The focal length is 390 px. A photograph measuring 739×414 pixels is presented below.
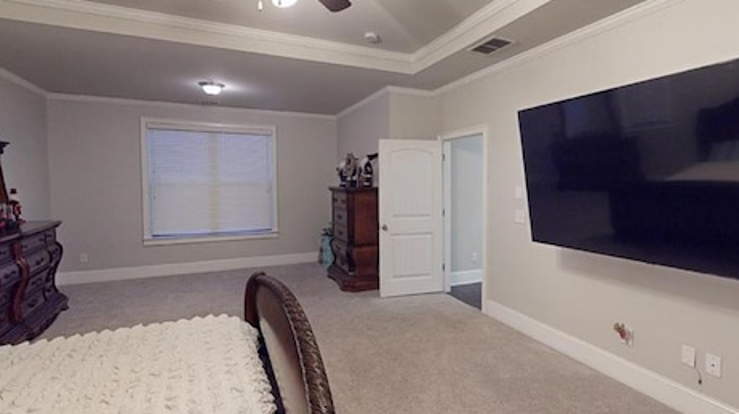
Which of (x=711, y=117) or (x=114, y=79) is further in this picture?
(x=114, y=79)

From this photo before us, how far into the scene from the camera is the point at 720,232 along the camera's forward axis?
184 cm

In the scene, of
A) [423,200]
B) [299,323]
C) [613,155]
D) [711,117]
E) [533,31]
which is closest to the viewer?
[299,323]

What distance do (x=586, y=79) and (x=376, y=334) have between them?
108 inches

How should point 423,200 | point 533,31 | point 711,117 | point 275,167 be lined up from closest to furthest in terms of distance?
point 711,117, point 533,31, point 423,200, point 275,167

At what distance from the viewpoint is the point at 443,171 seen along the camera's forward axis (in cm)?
481

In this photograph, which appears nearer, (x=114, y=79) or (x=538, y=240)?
(x=538, y=240)

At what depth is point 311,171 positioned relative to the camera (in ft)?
22.3

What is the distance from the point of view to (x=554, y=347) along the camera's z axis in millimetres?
3179

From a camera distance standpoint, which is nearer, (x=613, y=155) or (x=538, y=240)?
(x=613, y=155)

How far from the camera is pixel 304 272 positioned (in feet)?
19.8

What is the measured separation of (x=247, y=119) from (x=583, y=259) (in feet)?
17.2

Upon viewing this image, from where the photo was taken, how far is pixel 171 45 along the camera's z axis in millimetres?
3344

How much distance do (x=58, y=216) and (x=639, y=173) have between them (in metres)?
6.67

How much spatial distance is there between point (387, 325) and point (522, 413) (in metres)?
1.66

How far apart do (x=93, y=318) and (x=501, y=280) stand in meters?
4.11

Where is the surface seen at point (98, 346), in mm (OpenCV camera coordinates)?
(-1167, 602, 1837)

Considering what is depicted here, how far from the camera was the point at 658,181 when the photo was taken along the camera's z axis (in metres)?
2.09

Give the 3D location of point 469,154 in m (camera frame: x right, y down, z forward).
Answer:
(1.40, -0.73, 5.33)

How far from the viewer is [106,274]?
5834 mm

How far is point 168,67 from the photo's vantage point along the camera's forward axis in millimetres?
4045

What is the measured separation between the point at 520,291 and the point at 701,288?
61.4 inches

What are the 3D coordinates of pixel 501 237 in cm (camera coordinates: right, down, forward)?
(132, 30, 382)
